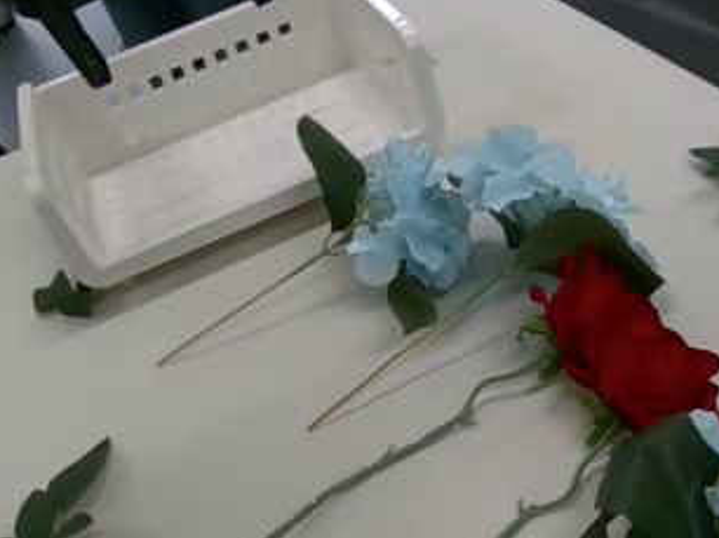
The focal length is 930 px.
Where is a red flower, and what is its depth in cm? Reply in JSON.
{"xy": [607, 337], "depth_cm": 57.5}
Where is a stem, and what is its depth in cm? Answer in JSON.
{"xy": [466, 414], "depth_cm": 63.3}
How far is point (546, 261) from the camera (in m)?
0.654
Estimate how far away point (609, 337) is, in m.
0.574
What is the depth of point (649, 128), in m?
0.832
